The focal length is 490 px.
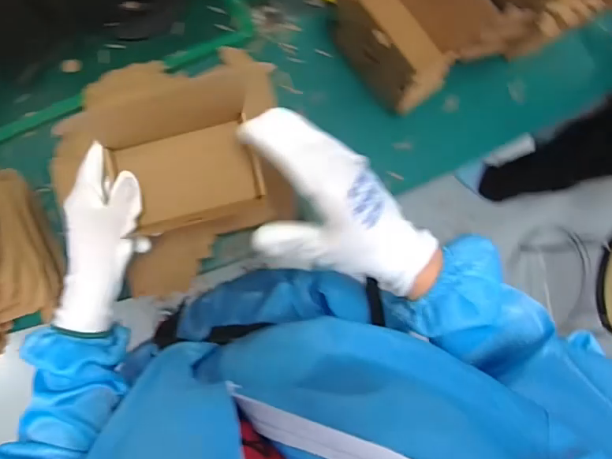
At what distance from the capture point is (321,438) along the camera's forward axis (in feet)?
0.74

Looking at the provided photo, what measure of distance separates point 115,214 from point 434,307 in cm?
27.4

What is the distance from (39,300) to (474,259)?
1.494 ft

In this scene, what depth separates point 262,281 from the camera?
20.54 inches

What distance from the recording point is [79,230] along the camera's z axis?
14.82 inches

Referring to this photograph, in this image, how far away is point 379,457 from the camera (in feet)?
0.70

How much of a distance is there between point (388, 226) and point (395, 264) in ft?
0.10

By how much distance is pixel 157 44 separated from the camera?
0.66 metres

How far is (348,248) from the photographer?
37.5 centimetres

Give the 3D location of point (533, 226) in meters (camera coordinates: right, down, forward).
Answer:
(0.786, 0.014, 1.528)

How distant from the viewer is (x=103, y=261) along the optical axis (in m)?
0.37

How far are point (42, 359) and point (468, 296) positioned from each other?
343 mm

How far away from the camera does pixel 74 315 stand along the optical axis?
0.36 metres

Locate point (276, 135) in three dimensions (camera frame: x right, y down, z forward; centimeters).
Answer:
(-2.3, -7.3, 38.0)

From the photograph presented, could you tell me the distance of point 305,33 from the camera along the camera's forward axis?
0.69 metres

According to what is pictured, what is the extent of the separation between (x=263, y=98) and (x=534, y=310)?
0.42 metres

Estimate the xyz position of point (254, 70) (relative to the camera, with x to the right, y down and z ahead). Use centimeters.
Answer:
(-6.3, -20.6, 61.4)
